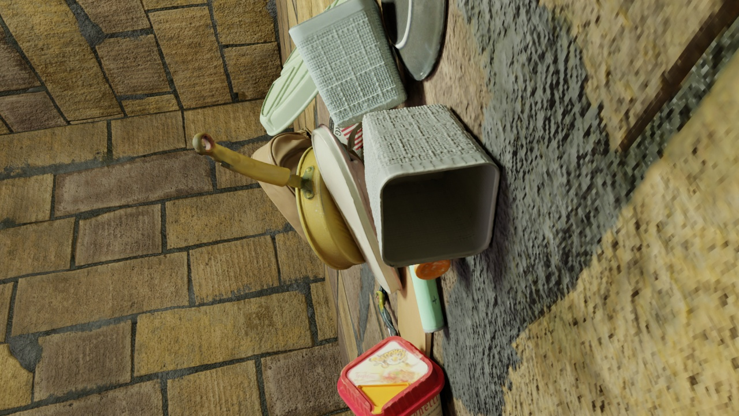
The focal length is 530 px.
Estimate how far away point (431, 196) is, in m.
0.397
